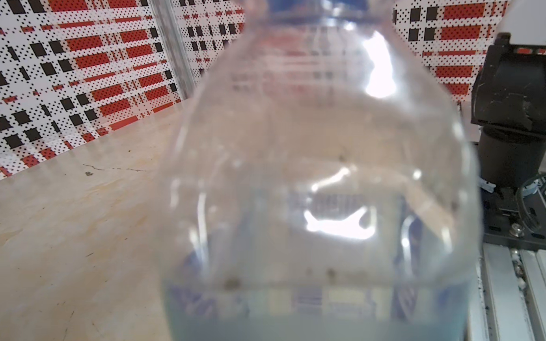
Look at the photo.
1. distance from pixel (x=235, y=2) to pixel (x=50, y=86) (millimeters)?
approximately 423 millimeters
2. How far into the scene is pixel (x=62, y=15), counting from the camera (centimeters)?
approximately 62.6 centimeters
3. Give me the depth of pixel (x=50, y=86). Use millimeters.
approximately 629 millimeters
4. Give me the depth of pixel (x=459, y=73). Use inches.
approximately 19.5 inches
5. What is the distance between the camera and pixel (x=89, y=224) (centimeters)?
approximately 37.5 centimeters
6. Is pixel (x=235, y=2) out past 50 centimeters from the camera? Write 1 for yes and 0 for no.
1
